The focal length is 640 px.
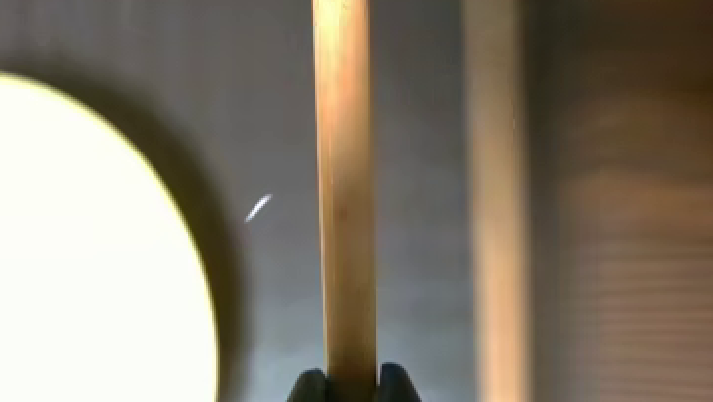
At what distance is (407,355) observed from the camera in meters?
0.211

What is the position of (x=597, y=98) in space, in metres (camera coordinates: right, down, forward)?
(0.077, -0.033, 0.206)

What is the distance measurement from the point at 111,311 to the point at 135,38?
97 mm

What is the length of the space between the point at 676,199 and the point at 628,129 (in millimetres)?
26

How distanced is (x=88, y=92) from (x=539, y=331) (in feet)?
0.578

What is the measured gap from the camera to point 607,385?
204mm

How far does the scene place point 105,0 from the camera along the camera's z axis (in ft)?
0.749

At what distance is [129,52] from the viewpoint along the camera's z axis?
227 millimetres

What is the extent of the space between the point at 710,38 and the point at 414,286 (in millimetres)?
122

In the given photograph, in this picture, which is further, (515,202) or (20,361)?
(20,361)

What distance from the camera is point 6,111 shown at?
0.719 feet

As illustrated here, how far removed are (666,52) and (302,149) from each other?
12.1 centimetres

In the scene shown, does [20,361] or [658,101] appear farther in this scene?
[20,361]

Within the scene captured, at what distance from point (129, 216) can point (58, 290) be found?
0.039m

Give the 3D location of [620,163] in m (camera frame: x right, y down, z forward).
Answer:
(0.084, -0.012, 0.205)

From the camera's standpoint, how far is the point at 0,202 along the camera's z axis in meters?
0.230

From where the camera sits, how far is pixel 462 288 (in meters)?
0.209

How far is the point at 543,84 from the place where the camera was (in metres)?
0.207

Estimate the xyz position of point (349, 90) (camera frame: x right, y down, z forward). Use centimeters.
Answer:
(-0.1, -1.8, 10.2)

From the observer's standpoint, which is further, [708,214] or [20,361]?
[20,361]

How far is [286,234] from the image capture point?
0.712 ft
